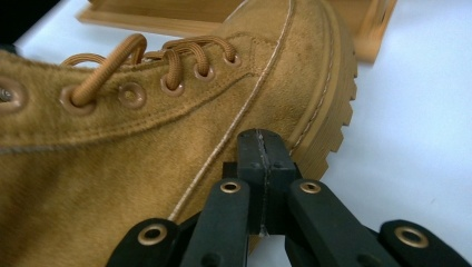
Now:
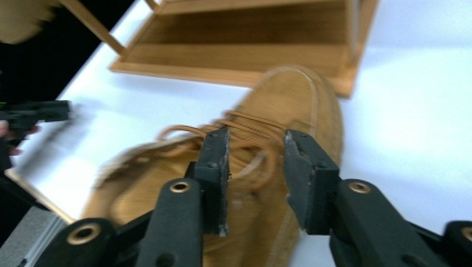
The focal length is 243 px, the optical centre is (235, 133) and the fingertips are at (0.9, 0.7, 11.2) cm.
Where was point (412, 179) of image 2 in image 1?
[455, 174]
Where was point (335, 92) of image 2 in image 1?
[354, 55]
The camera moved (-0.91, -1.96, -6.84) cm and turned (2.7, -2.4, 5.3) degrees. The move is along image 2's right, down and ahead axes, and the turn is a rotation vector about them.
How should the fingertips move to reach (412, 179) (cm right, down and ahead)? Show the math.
Same point in image 1: (455, 174)
Lens distortion: small
Corrected for the turn = (455, 174) rotated by (-2.7, 2.4, -5.3) degrees = (480, 166)
Shift in x = 480 - 412 = 68 px
Pixels from centre = 480 - 235 = 245 px
Depth = (focal length * move right - pixels from centre * move ahead) / shift = (243 * (-0.91) - 245 * (-6.84)) / 68 = (-221.13 - (-1675.8)) / 68 = 1454.67 / 68 = 21.4 cm
Right of the camera ~ 15.7 cm
Down from the camera ~ 4.2 cm
Offset = (right, down, depth) - fingertips = (15.7, 4.2, 21.4) - (0.9, 0.7, 11.2) = (14.8, 3.5, 10.2) cm
Would the fingertips close on that exact spot? no
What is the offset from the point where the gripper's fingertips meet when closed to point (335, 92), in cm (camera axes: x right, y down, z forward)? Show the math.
Same point in image 1: (354, 55)
Lens distortion: small
Corrected for the turn = (354, 55) rotated by (-2.7, 2.4, -5.3) degrees = (358, 55)
Shift in y = 55 - 92 = -37 px
Pixels from centre = 55 - 133 = -78 px
Depth = (focal length * move down - pixels from centre * move ahead) / shift = (243 * (-1.96) - (-78) * (-6.84)) / (-37) = (-476.28 - 533.52) / (-37) = -1009.8 / (-37) = 27.3 cm
Right of the camera = (x - centre x) * depth / focal length = (335 - 235) * 27.3 / 243 = 11.2 cm
Down from the camera = (y - centre y) * depth / focal length = (92 - 133) * 27.3 / 243 = -4.6 cm
Offset = (right, down, depth) - fingertips = (11.2, -4.6, 27.3) - (0.9, 0.7, 11.2) = (10.3, -5.3, 16.1) cm
Would the fingertips close on that exact spot? no
